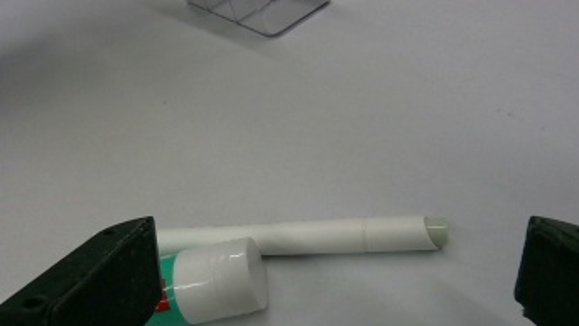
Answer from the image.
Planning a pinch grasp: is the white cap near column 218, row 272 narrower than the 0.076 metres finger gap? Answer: yes
